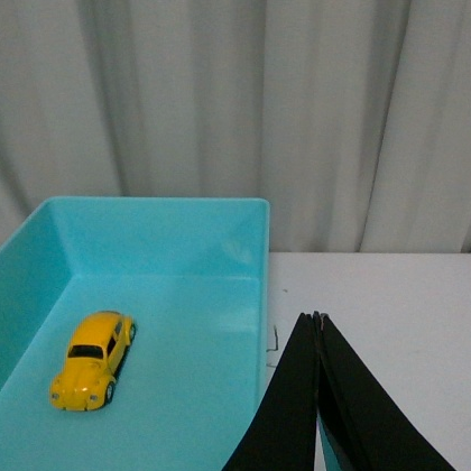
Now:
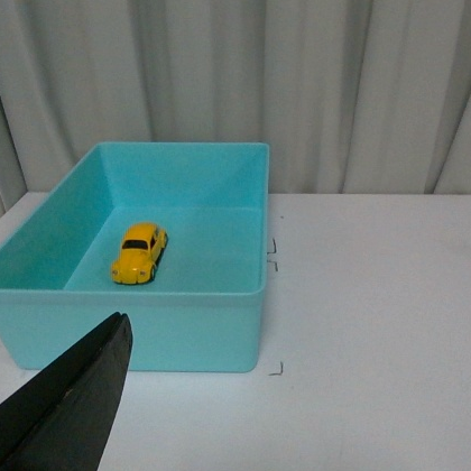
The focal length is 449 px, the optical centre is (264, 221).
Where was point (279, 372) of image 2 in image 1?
hidden
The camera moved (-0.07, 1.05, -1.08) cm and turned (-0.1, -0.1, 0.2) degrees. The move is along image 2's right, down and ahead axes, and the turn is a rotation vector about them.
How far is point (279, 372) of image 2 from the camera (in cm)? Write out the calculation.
In image 1: hidden, so can't triangulate
Depth by eye ≈ 40.4 cm
